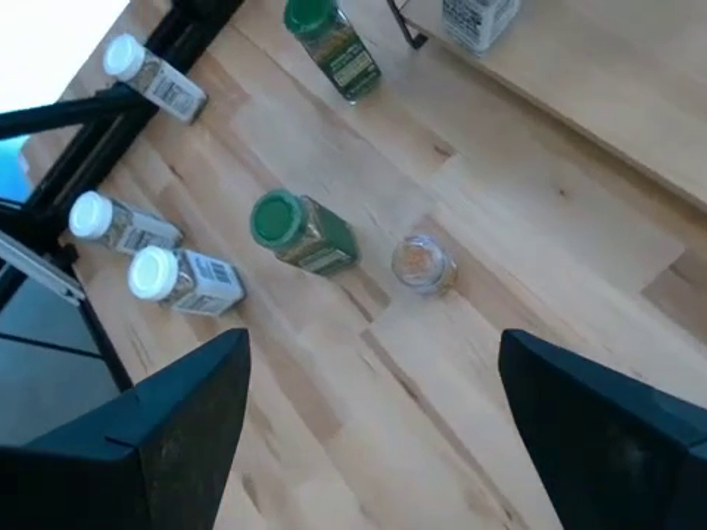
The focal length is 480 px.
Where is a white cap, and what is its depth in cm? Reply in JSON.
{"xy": [155, 267], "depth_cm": 40.0}
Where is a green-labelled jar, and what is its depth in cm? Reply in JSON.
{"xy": [299, 228], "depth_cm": 34.5}
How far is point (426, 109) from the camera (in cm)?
43.3
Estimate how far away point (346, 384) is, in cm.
41.5
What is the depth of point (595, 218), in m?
0.354
